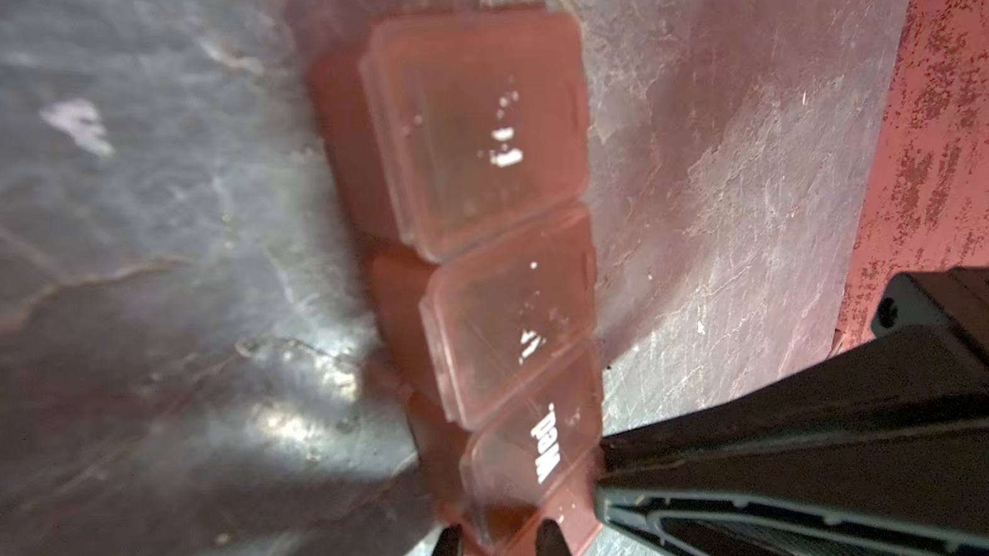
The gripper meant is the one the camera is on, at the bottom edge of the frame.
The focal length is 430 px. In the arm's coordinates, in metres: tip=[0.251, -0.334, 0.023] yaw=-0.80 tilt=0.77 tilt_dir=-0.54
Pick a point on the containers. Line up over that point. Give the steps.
Containers: pixel (475, 144)
Spot straight below the gripper: (495, 550)
Offset right in the picture: about -0.010 m
Offset up in the picture: about 0.078 m
Picture right, in the arm's axes = (cos(yaw), sin(yaw)) = (cos(-0.80), sin(-0.80)) = (0.697, -0.717)
Picture up, in the arm's axes = (-sin(yaw), cos(yaw)) = (0.717, 0.697)
Move = offset right * picture right + offset up * picture up = -0.010 * (0.697, -0.717) + 0.078 * (0.717, 0.697) = (0.049, 0.062) m
Target = tip + move = (0.251, -0.334) + (0.049, 0.062) = (0.300, -0.272) m
Length of the move = sqrt(0.049^2 + 0.062^2) = 0.079 m
Lined up before moving (within 0.02 m)? 0.079 >= 0.02, so no
